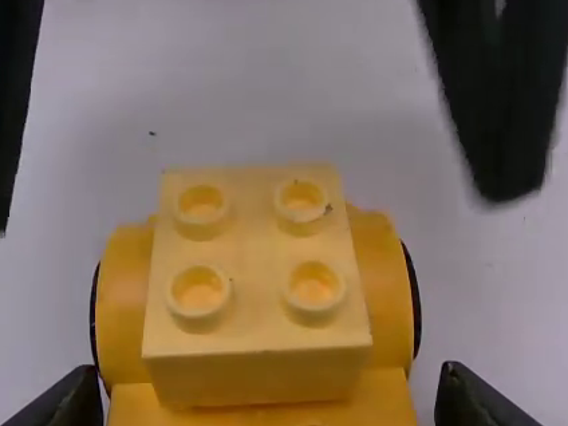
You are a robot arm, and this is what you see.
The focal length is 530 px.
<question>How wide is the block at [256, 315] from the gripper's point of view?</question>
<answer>around 3 centimeters</answer>
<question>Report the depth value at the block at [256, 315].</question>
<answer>around 7 centimeters</answer>
